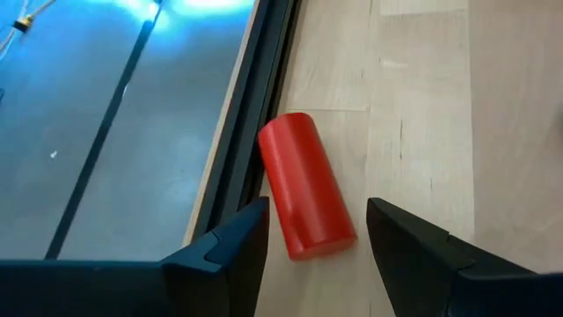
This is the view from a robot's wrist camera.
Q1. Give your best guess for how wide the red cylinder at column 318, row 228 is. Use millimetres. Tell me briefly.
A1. Approximately 28mm.

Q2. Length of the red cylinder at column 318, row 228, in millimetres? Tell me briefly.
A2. around 65mm

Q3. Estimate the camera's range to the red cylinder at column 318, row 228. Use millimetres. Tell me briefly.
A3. About 111mm.

